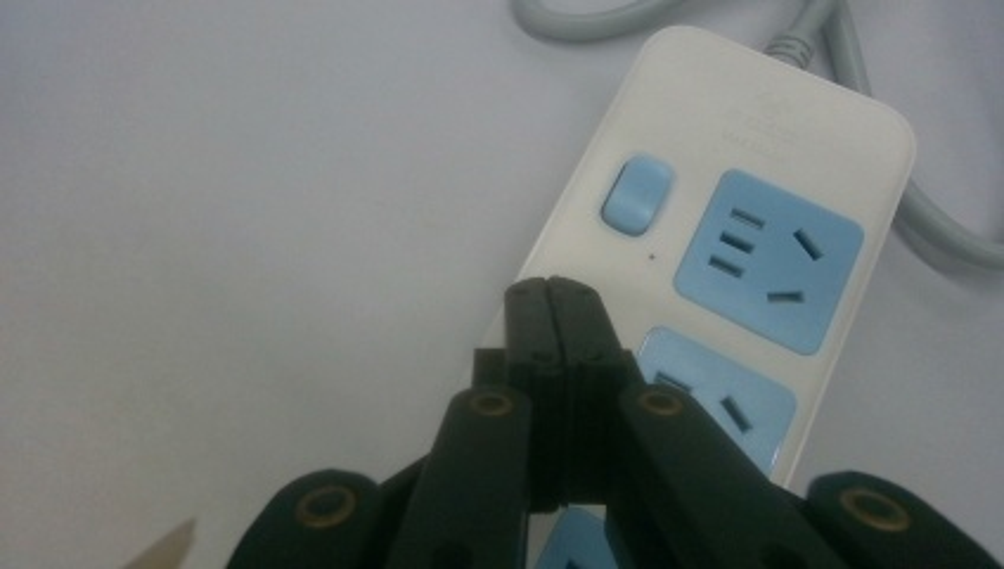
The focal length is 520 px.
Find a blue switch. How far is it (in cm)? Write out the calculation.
Position in the image: (640, 190)
Edge pixels: (619, 231), (655, 159)
Size in the image = sqrt((655 - 619)^2 + (231 - 159)^2) = 80 px
Actual size: about 2.0 cm
Distance from the camera = focal length * actual size / size in the image = 520 * 2.0 / 80 = 13.0 cm
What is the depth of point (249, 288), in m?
0.150
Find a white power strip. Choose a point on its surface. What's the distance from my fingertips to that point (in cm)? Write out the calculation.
Where the fingertips would meet: pixel (541, 314), depth: about 11.2 cm
White power strip: pixel (721, 221), depth: about 11.8 cm
Ahead = object depth - fingertip depth = 11.8 - 11.2 = 0.6 cm
Right of the fingertips: about 4.2 cm
Down from the fingertips: about -2.1 cm
Total distance = sqrt(ahead^2 + right^2 + down^2) = sqrt(0.6^2 + 4.2^2 + (-2.1)^2) = 4.7 cm
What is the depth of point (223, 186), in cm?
15.7
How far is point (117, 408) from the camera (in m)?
0.143
